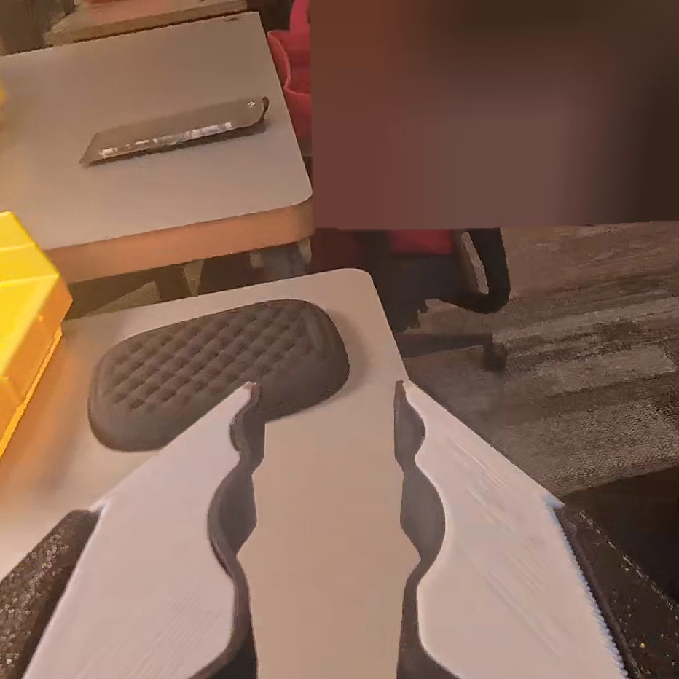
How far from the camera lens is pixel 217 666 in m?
0.063

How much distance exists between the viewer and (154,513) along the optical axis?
90 millimetres

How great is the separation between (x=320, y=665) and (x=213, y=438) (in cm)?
18.4

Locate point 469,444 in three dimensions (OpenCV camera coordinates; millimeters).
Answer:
(25, 21, 110)

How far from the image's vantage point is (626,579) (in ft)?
0.254

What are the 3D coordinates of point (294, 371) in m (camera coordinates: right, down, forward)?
(-0.030, 0.025, 0.398)

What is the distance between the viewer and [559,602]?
0.241 ft

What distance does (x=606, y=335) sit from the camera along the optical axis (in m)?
1.579

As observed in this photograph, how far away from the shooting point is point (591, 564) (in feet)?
0.262

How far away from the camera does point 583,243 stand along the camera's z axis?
199.8cm

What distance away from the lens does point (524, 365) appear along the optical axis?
1.516m

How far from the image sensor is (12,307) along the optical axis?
1.651 feet

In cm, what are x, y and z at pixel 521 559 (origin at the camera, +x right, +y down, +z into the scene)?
(2.7, 3.2, 8.1)
